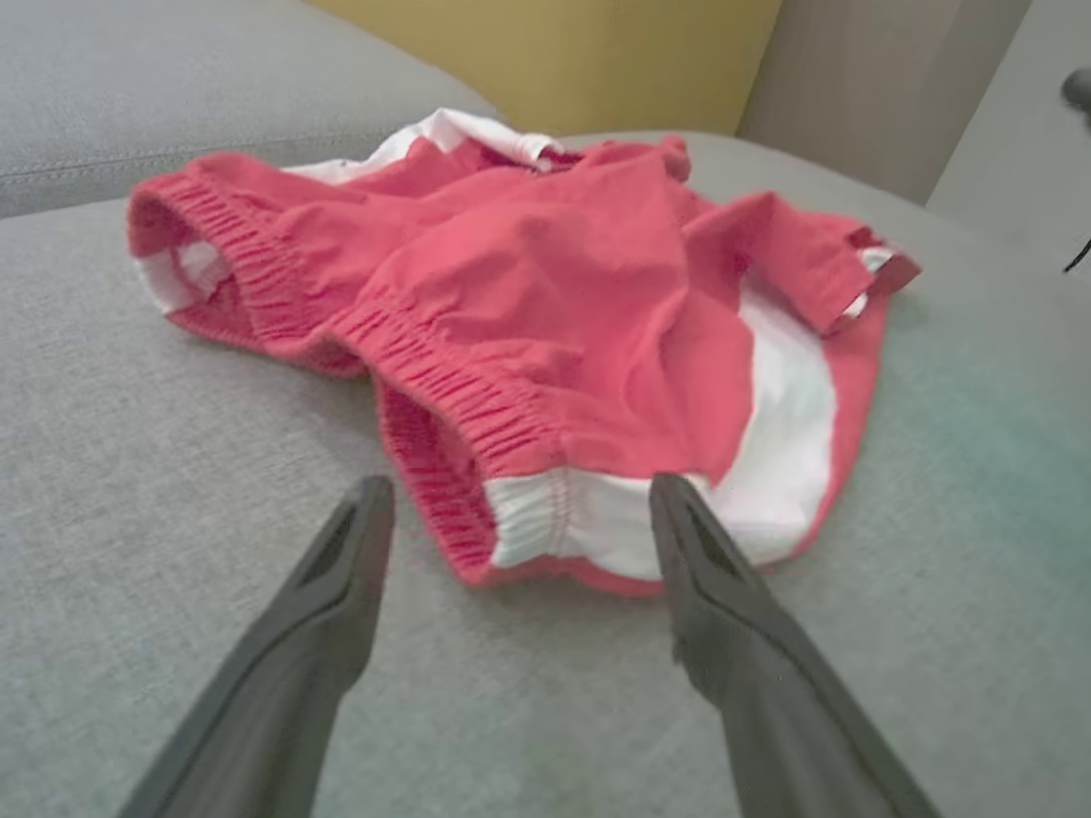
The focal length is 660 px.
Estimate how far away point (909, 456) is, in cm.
23.4
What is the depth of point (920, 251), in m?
0.396
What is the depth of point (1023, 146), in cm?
85.2
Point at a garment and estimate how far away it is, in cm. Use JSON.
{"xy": [609, 332], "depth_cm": 19.0}
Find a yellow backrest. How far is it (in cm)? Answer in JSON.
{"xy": [603, 28], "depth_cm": 63.0}
